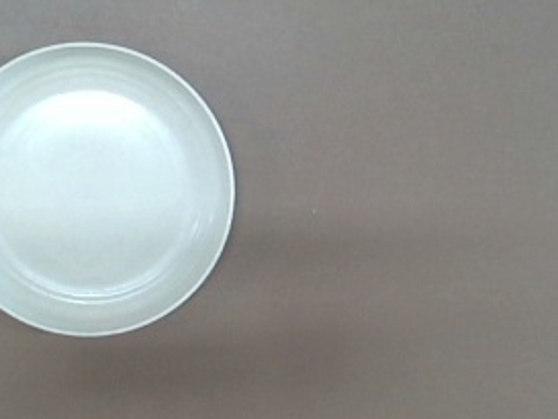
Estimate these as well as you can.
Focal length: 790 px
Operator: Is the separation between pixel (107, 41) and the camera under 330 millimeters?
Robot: No
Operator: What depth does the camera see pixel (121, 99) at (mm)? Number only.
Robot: 534
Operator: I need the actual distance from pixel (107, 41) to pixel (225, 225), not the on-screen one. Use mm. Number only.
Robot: 148
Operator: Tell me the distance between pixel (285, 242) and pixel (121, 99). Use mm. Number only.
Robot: 153
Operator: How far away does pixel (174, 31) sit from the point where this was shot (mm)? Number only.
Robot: 536
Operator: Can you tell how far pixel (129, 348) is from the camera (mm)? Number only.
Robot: 563
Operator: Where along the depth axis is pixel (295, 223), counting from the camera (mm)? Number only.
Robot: 568
